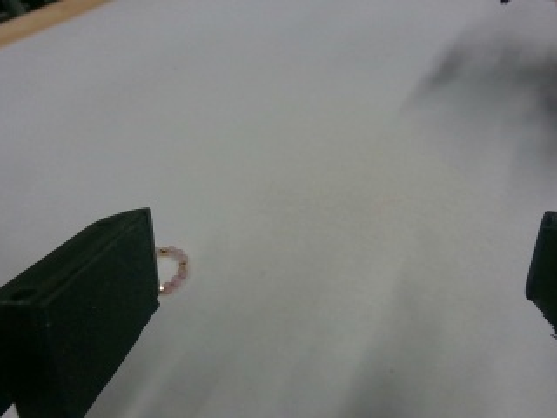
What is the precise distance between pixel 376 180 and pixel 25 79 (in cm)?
27.6

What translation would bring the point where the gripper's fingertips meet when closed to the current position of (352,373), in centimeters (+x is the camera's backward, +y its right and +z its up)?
(-3.3, 1.1, -5.7)

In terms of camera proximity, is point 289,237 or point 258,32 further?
point 258,32

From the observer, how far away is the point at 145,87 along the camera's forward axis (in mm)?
288

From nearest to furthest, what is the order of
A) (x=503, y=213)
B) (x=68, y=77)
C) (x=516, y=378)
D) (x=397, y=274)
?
(x=516, y=378) < (x=397, y=274) < (x=503, y=213) < (x=68, y=77)

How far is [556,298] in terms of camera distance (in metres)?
0.073

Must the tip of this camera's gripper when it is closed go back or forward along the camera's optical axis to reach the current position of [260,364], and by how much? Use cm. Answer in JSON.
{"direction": "forward", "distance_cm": 3.8}

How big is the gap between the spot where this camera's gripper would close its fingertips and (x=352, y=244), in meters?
0.077

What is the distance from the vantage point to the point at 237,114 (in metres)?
0.261

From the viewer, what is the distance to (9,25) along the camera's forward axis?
41.1 centimetres

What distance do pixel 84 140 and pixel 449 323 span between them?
23.6 centimetres

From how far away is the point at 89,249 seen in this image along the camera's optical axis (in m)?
0.072

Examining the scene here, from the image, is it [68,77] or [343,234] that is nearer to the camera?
[343,234]

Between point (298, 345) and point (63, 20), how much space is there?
43.4 centimetres

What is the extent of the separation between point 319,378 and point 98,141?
198 mm

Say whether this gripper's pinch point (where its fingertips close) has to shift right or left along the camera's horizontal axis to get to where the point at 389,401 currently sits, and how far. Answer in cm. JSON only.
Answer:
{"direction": "right", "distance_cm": 2.3}

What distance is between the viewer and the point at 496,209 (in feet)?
0.642

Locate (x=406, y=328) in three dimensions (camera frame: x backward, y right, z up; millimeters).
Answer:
(-156, 54, -51)

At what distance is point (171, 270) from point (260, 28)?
257 mm

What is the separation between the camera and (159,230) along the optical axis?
0.198 metres

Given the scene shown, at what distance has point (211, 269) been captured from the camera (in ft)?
0.593

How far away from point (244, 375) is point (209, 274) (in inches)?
1.97

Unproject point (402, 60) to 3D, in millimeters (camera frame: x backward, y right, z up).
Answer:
(-304, 103, 123)

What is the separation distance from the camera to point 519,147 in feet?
0.748

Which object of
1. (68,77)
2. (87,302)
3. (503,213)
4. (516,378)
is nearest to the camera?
(87,302)

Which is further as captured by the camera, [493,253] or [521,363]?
[493,253]

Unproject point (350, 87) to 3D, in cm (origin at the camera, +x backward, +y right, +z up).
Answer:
(-27.8, 5.4, 9.0)
